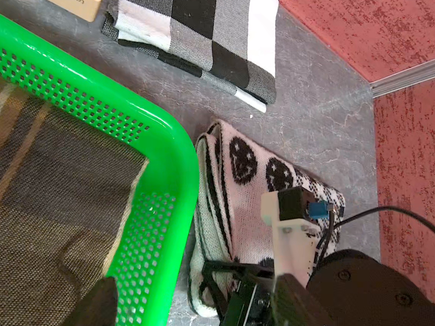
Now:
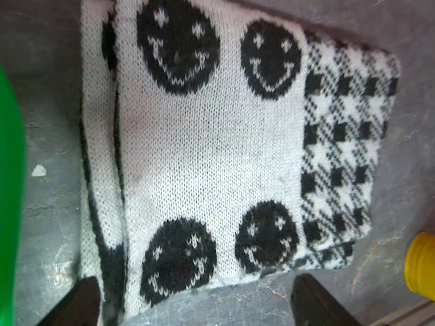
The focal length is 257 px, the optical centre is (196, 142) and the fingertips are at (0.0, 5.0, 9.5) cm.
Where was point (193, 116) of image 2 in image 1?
[243, 196]
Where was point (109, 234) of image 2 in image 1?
[210, 250]
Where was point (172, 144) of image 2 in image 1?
[234, 207]
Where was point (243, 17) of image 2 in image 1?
[267, 155]
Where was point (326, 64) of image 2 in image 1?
[305, 188]
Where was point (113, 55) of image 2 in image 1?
[217, 159]
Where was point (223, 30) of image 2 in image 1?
[259, 158]
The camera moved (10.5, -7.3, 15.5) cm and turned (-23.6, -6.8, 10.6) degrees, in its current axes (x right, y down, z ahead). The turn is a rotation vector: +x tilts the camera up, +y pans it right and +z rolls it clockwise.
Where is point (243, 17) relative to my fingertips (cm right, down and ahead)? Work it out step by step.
Match in image 1: (267, 155)
Lens distortion: small
Without the rotation = (267, 155) rotated by (23.6, 6.8, -10.6) degrees = (299, 25)
Shift in x = 299 - 243 = 56 px
Pixels from centre = 299 - 196 = 103 px
Depth = (focal length * move right - pixels from centre * move ahead) / shift = (257 * 10.5 - 103 * 15.5) / 56 = (2698.5 - 1596.5) / 56 = 1102 / 56 = 19.7 cm
Right of the camera ≈ 3.6 cm
Down from the camera ≈ -8.9 cm
From the fingertips = (right, down, depth) - fingertips = (3.6, -8.9, 19.7) - (0.0, 5.0, 9.5) = (3.6, -13.9, 10.2) cm
Would the fingertips close on that exact spot? no
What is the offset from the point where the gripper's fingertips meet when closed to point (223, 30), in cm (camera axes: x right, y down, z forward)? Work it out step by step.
Match in image 1: (259, 158)
Lens distortion: small
Without the rotation = (259, 158) rotated by (23.6, 6.8, -10.6) degrees = (290, 30)
Shift in x = 290 - 223 = 67 px
Pixels from centre = 290 - 196 = 94 px
Depth = (focal length * move right - pixels from centre * move ahead) / shift = (257 * 10.5 - 94 * 15.5) / 67 = (2698.5 - 1457) / 67 = 1241.5 / 67 = 18.5 cm
Right of the camera ≈ 1.9 cm
Down from the camera ≈ -7.5 cm
From the fingertips = (right, down, depth) - fingertips = (1.9, -7.5, 18.5) - (0.0, 5.0, 9.5) = (1.9, -12.5, 9.0) cm
Would the fingertips close on that exact spot? no
